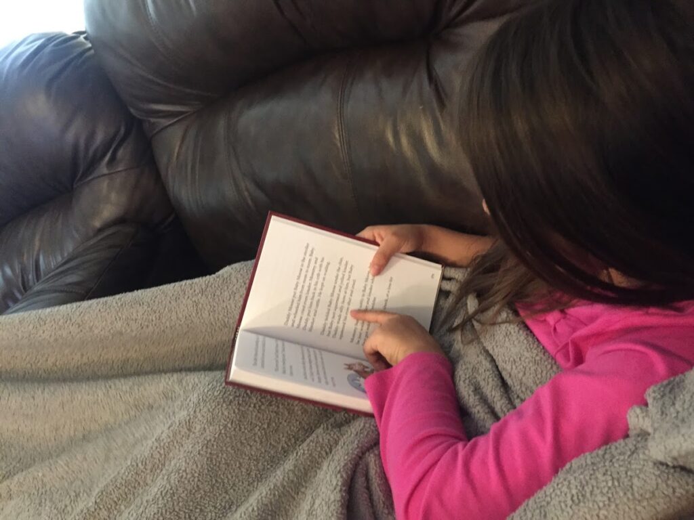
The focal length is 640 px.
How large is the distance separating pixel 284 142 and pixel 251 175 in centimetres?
8

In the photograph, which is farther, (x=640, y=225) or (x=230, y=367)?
(x=230, y=367)

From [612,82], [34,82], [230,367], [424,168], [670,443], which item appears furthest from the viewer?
[34,82]

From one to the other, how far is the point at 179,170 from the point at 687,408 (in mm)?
839

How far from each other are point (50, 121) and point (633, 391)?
100cm

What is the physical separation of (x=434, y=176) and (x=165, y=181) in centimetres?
50

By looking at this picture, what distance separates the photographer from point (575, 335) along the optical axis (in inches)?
24.1

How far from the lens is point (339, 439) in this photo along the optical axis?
678mm

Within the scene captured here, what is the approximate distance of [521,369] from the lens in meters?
0.66

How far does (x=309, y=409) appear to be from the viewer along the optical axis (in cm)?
70

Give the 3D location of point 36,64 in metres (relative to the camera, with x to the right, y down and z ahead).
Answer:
(-0.54, -0.34, 1.12)

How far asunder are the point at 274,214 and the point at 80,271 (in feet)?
1.41

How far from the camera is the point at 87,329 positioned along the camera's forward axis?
0.76 metres

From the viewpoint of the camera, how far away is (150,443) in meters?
0.67

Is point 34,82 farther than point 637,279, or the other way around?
point 34,82

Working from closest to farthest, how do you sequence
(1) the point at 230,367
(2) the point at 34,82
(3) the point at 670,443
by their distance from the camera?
(3) the point at 670,443 < (1) the point at 230,367 < (2) the point at 34,82

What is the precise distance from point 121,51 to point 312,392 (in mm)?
652

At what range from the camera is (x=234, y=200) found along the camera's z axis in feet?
3.22

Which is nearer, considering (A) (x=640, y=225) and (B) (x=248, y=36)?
(A) (x=640, y=225)

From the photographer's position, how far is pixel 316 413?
2.31 ft

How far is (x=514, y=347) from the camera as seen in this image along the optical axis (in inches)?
26.5

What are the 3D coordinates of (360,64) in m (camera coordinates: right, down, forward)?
(0.02, -0.26, 0.85)

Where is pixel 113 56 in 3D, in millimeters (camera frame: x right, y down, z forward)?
(-368, -321, 1007)
